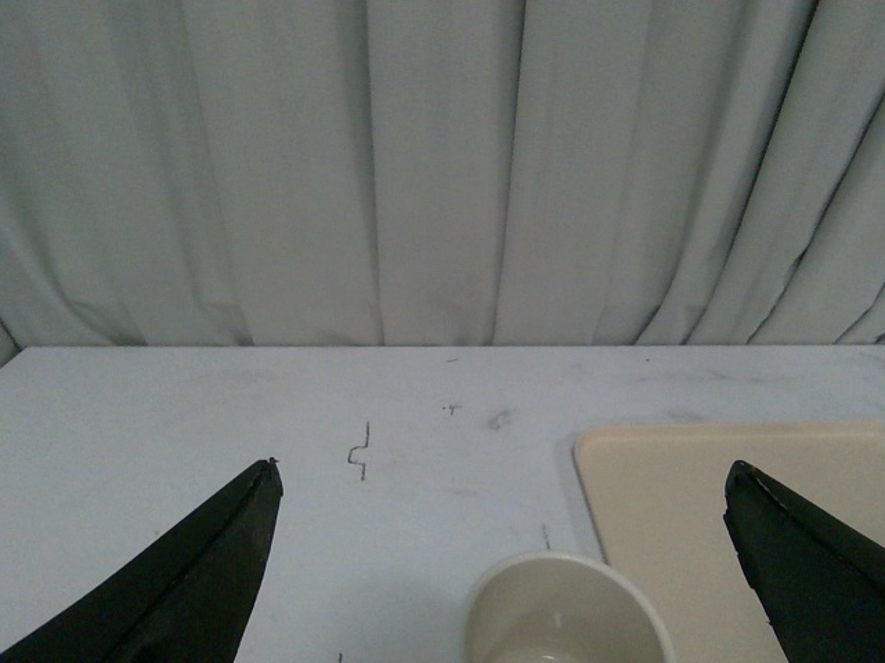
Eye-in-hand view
In the wrist camera image, what side-to-side and up-down translation aligns the tool tip with the mug at (563, 611)? No need to be exact. Say it as you would aloud. right six centimetres, then down twenty-one centimetres
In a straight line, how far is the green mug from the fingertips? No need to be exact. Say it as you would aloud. green mug not found
